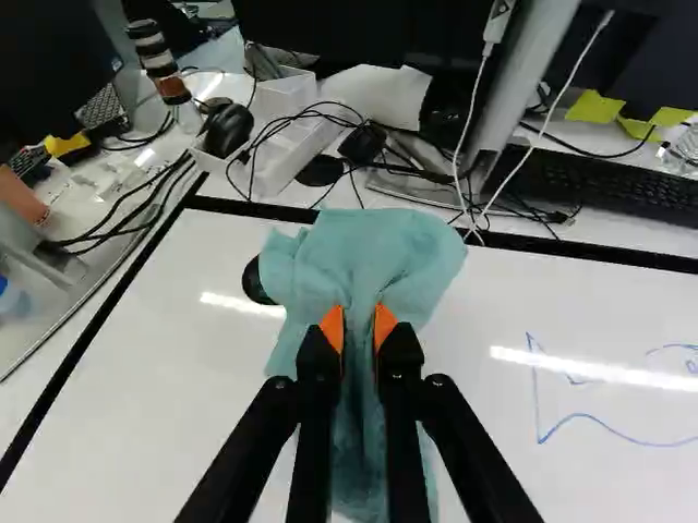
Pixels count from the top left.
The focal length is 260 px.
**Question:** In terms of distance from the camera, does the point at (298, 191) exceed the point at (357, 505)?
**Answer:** yes

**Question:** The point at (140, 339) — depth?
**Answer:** 303 millimetres

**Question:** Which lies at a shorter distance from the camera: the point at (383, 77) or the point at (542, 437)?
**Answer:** the point at (542, 437)

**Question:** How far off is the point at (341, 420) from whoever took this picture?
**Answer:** 142 millimetres

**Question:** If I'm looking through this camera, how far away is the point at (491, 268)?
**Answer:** 363 millimetres

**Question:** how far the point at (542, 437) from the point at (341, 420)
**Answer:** 241 millimetres

